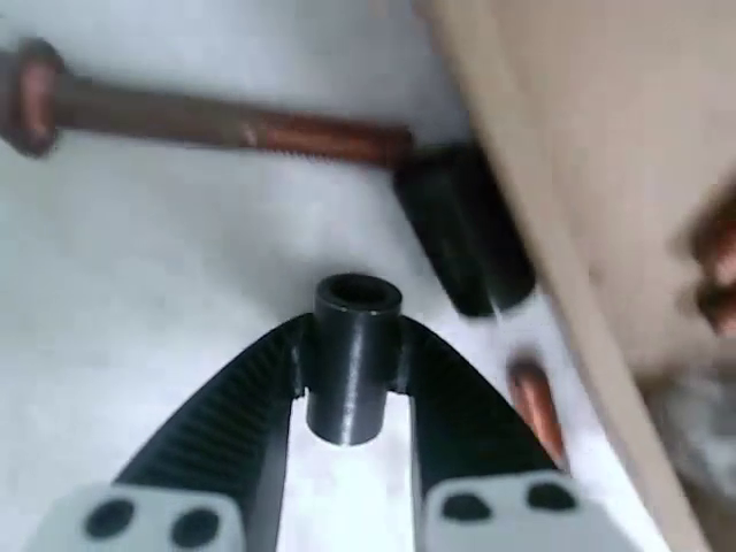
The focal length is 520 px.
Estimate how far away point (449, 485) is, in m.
0.083
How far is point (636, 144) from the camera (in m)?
0.120
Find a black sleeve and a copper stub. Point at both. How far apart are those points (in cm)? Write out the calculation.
Black sleeve: pixel (347, 403), depth ≈ 12.1 cm
Copper stub: pixel (535, 403), depth ≈ 14.4 cm
Difference across the image ≈ 5.1 cm
Depth difference = 14.4 − 12.1 = 2.3 cm
Total distance = √(difference across the image² + depth difference²) = √(5.1² + 2.3²) = 5.6 cm
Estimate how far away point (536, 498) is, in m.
0.080
